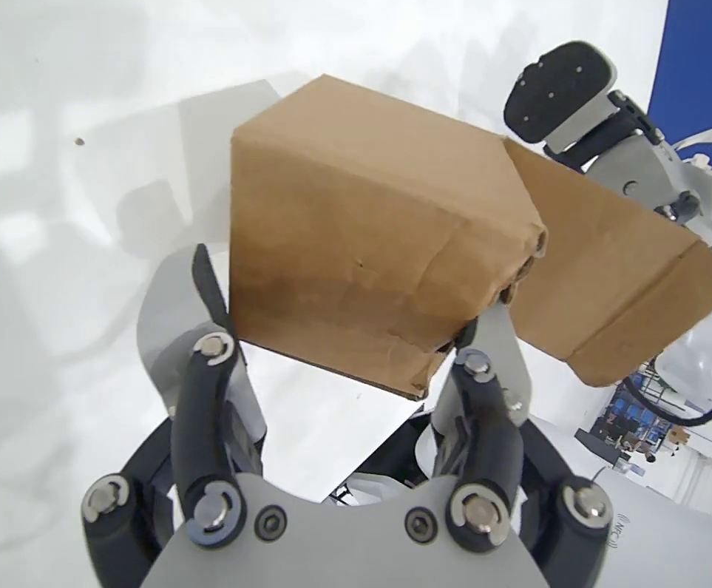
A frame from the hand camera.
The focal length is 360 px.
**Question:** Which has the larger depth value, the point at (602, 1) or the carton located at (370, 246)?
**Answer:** The more distant is the point at (602, 1).

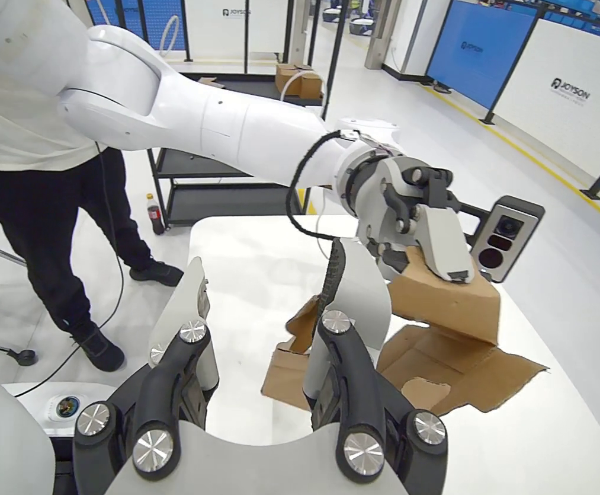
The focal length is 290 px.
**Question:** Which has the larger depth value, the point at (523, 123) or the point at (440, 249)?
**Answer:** The more distant is the point at (523, 123).

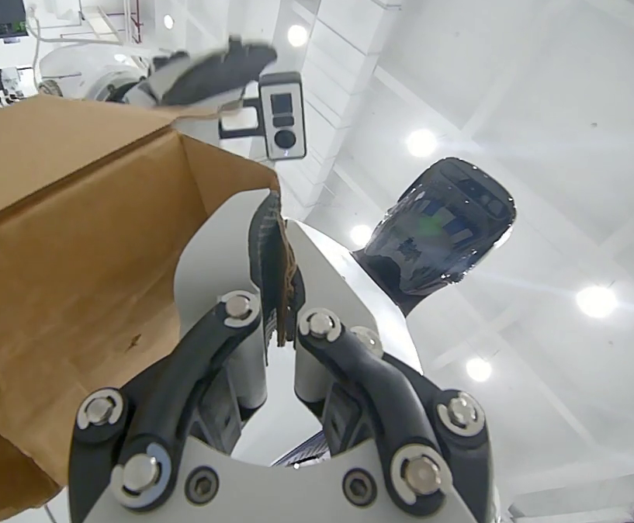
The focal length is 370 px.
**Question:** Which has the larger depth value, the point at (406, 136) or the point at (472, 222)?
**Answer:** The more distant is the point at (406, 136).

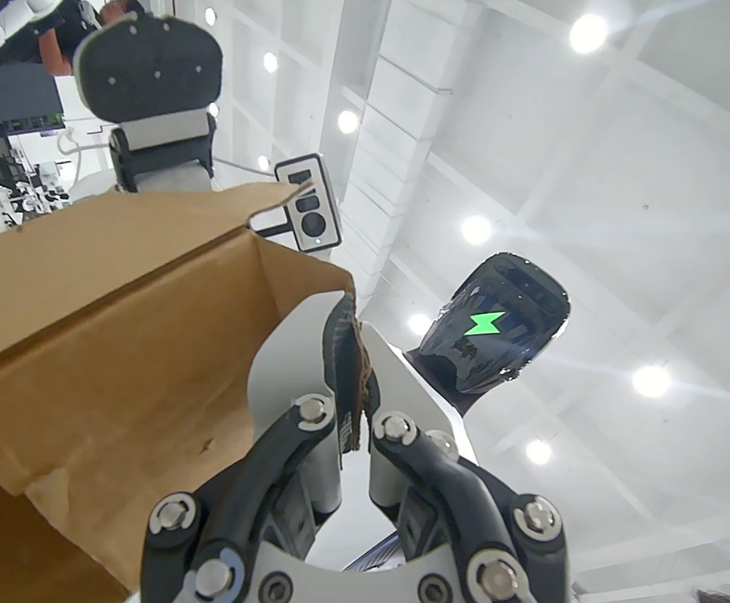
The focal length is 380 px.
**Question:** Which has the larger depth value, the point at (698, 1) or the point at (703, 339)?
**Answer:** The more distant is the point at (703, 339).

